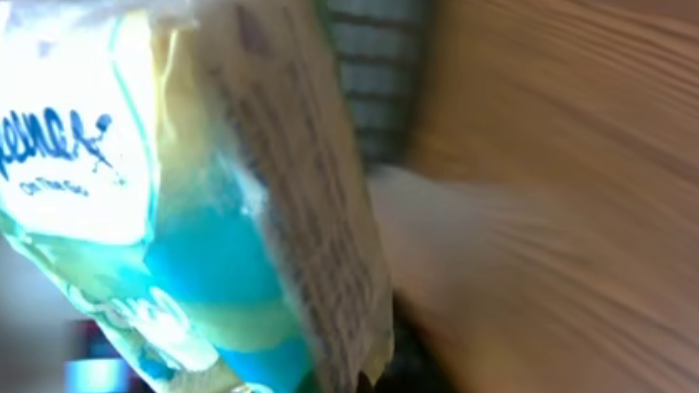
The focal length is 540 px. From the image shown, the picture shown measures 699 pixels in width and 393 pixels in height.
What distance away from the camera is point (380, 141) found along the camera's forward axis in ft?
1.933

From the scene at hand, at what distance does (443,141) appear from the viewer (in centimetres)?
56.8

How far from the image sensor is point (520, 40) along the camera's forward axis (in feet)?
1.529

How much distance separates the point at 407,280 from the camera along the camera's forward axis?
0.630 m

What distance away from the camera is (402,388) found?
1.782 ft

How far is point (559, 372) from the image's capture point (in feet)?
1.378

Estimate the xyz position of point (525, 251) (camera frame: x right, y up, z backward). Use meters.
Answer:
(0.146, -0.046, -0.457)

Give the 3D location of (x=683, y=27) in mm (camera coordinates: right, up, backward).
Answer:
(202, 103, -337)

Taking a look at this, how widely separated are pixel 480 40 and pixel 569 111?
0.135 meters

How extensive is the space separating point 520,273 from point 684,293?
14.1 centimetres

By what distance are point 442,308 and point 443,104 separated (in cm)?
21.1

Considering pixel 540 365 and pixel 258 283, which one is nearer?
pixel 258 283

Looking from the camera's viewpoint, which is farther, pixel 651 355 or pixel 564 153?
pixel 564 153

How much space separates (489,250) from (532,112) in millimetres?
129

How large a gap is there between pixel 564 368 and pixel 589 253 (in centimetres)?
9.1

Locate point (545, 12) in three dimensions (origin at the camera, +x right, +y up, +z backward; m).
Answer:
(0.157, 0.147, -0.441)

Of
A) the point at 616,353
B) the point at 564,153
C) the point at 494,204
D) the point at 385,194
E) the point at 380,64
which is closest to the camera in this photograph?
the point at 616,353

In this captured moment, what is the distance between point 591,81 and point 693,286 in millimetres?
157

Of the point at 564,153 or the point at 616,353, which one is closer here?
the point at 616,353

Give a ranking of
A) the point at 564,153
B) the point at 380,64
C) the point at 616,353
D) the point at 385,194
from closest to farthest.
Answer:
the point at 616,353 < the point at 564,153 < the point at 380,64 < the point at 385,194

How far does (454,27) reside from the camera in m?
0.556

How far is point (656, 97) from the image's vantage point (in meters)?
0.352

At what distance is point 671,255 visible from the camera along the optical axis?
34.1cm
